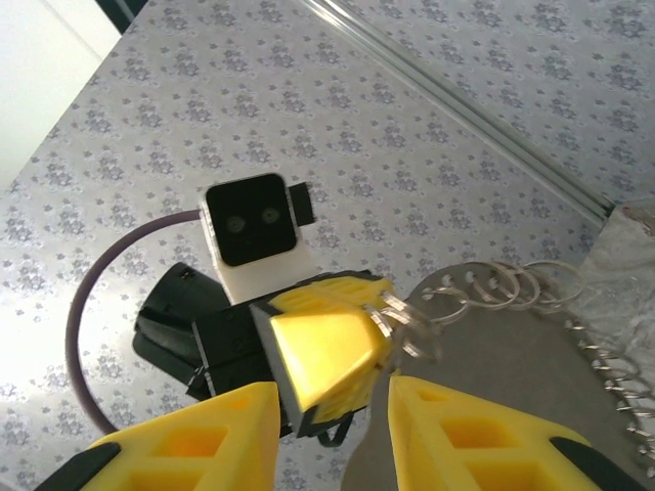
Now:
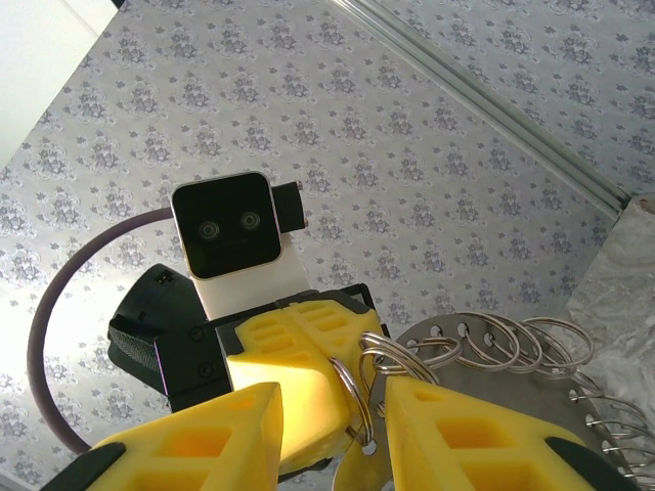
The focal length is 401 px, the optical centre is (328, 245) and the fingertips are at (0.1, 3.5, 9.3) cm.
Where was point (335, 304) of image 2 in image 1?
[351, 278]
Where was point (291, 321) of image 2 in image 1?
[316, 292]
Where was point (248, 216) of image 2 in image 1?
[268, 211]
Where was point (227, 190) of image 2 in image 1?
[250, 189]
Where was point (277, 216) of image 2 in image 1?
[293, 211]
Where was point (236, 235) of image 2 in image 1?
[259, 228]
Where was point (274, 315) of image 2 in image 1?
[300, 290]
